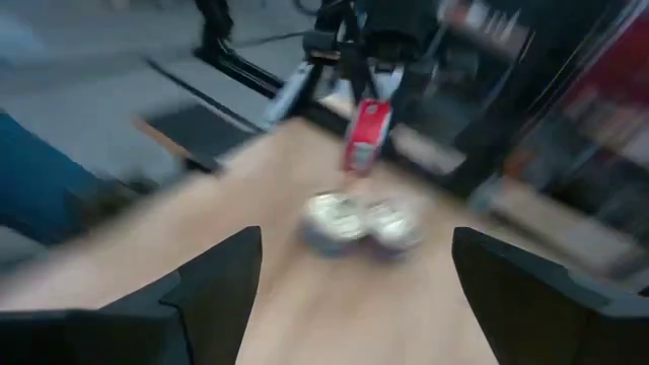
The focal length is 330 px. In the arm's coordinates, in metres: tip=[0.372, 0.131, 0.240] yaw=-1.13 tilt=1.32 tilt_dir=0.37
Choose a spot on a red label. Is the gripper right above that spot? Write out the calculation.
Red label: pixel (370, 123)
Going straight down, the gripper lands: below the picture
Error right in the picture ≈ 0.050 m
Error up in the picture ≈ 0.226 m
Picture right, in the arm's axes = (cos(yaw), sin(yaw)) = (cos(-1.13), sin(-1.13)) = (0.427, -0.904)
Picture up, in the arm's axes = (-sin(yaw), cos(yaw)) = (0.904, 0.427)
Move = error right * picture right + error up * picture up = 0.050 * (0.427, -0.904) + 0.226 * (0.904, 0.427) = (0.226, 0.051) m
Goal = tip + move = (0.372, 0.131) + (0.226, 0.051) = (0.598, 0.182) m
Length of the move = sqrt(0.226^2 + 0.051^2) = 0.232 m
Lined up (within 0.02 m)? 0.232 >= 0.02, so no
